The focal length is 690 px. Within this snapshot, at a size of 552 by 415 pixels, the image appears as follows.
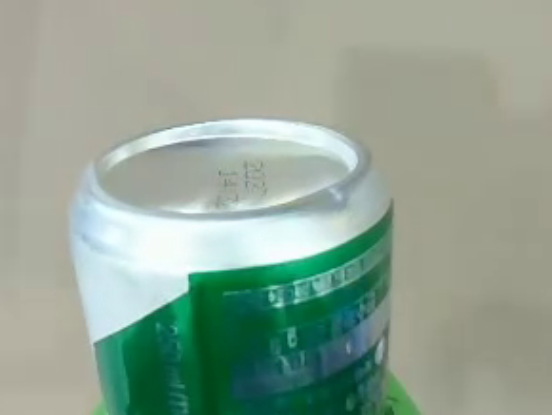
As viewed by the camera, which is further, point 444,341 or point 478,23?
point 444,341

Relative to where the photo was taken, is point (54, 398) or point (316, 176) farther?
point (54, 398)

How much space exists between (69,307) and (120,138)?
0.09m

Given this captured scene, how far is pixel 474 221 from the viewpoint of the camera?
0.754 ft

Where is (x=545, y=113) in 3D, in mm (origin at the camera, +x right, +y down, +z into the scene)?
(88, -31, 211)

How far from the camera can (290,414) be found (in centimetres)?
10.0

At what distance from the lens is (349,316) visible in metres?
0.10

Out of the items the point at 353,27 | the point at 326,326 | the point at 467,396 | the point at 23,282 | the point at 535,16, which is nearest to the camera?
the point at 326,326

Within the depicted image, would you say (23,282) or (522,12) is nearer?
(522,12)

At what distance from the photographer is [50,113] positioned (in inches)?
10.95

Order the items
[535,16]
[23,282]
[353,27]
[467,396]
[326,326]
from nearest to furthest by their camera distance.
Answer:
[326,326], [535,16], [353,27], [467,396], [23,282]

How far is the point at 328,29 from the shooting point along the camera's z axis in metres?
0.23

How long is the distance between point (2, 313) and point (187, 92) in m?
0.16

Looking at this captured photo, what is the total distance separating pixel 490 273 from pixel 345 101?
79 millimetres

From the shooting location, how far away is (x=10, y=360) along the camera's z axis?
330 millimetres

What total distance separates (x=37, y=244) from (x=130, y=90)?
0.09 meters

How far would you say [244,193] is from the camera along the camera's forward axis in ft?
0.34

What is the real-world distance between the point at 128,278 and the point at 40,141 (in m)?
0.21

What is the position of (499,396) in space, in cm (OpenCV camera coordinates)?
(8.5, 7.2, 24.4)

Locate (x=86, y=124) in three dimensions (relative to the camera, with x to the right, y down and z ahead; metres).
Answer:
(-0.078, -0.034, 0.273)

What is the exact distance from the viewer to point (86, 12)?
259mm

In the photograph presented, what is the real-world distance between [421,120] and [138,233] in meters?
0.15

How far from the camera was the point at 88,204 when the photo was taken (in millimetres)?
102
